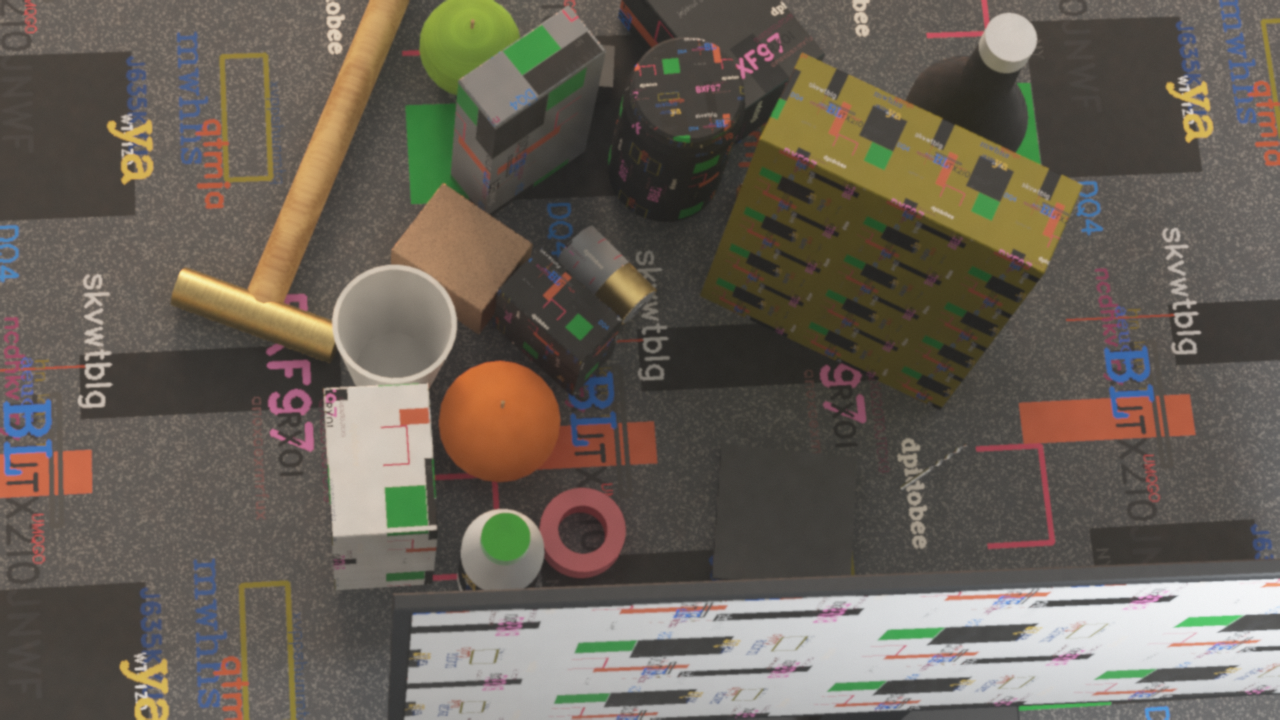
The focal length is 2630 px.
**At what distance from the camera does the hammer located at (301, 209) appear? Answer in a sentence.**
The hammer located at (301, 209) has a depth from the camera of 5.7 ft.

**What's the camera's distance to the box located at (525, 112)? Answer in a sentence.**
The box located at (525, 112) has a depth from the camera of 5.3 ft.

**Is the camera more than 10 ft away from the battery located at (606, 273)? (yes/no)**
No.

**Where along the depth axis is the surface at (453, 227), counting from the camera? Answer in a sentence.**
Judging by eye, the surface at (453, 227) is 5.6 ft from the camera.

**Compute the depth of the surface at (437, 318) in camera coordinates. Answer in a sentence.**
From the lens, the surface at (437, 318) is about 5.5 ft away.

